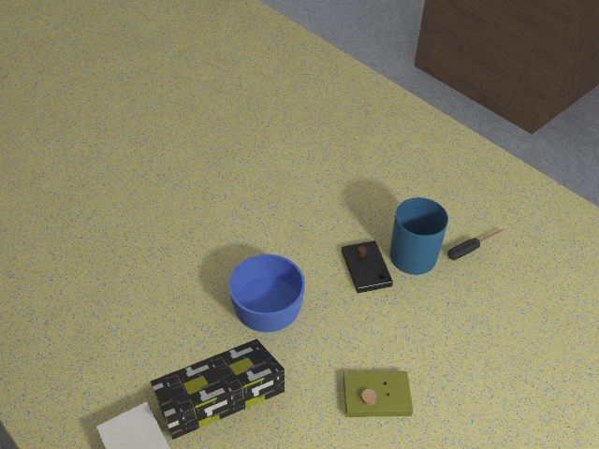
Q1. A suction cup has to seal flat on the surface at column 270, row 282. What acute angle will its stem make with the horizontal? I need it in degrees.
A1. 88 deg.

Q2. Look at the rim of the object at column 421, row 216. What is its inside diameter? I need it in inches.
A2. 2.8 in.

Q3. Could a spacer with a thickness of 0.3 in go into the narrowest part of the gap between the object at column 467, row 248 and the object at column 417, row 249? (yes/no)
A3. Yes.

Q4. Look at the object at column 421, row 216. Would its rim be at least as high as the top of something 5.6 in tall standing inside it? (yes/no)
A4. No.

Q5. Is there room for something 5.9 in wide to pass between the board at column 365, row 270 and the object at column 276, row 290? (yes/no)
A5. No.

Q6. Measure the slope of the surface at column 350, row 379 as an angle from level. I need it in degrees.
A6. 0 deg.

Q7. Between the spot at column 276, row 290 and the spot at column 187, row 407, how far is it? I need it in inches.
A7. 9.2 in.

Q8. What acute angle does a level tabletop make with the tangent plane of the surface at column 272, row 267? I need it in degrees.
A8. 84 deg.

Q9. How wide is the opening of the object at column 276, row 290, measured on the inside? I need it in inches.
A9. 3.8 in.

